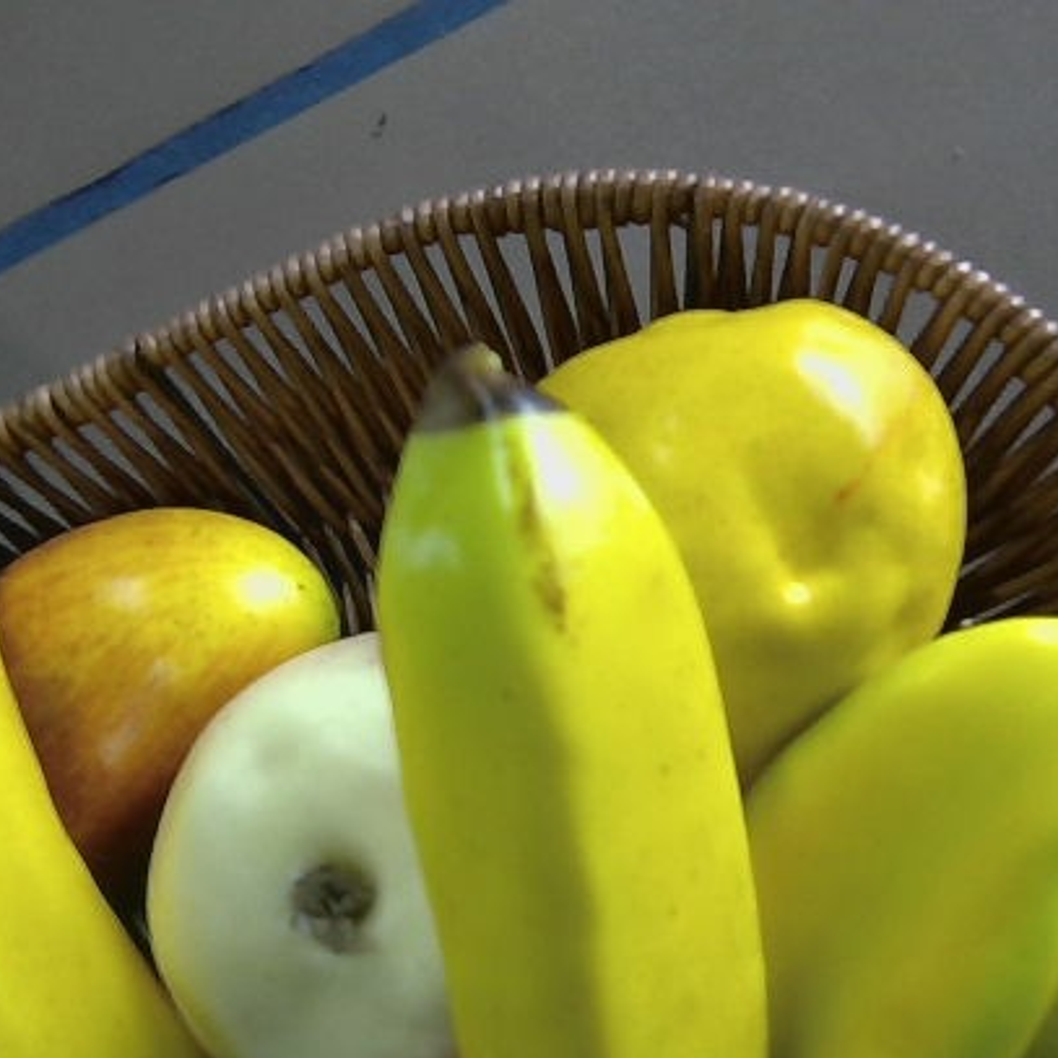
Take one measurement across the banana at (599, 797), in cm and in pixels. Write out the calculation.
Physical span ~ 3.7 cm
Edges: (415, 824), (734, 779)
Apparent span = sqrt((734 - 415)**2 + (824 - 779)**2) = 322 px
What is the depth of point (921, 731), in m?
0.155
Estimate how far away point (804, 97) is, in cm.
24.2
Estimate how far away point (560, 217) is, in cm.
20.6
